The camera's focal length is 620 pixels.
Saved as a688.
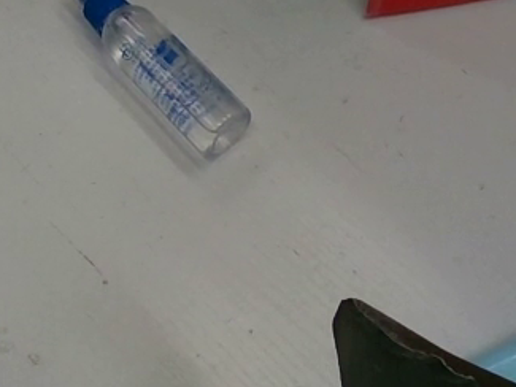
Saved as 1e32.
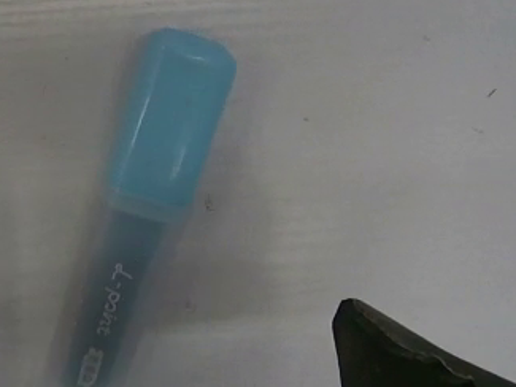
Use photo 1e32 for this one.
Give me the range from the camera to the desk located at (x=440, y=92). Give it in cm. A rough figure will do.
19 cm
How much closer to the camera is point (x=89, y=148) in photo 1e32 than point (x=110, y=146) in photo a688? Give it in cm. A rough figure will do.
15 cm
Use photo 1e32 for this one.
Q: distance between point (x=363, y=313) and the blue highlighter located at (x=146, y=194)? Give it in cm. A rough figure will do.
6 cm
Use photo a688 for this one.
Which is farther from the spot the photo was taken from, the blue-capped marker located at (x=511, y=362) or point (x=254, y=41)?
point (x=254, y=41)
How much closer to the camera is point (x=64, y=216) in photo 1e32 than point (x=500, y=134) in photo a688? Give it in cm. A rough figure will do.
18 cm
